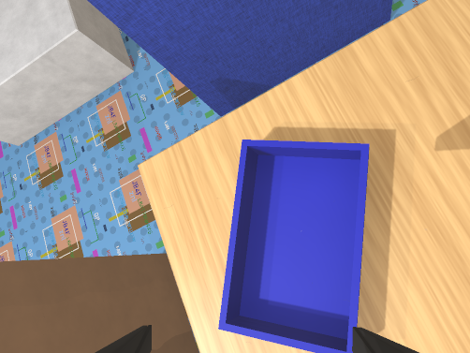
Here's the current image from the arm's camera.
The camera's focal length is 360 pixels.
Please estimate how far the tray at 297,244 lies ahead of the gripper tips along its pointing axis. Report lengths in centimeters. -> It's 22.3 cm.
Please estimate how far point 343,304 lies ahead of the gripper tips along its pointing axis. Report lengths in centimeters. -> It's 19.5 cm.
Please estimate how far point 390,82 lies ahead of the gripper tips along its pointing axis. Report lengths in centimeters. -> It's 22.9 cm.
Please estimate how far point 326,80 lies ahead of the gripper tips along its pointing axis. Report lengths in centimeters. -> It's 25.4 cm.
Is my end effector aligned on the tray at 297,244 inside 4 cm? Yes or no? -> no
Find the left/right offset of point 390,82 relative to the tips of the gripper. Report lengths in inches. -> Roughly 6.3 in to the right for point 390,82.
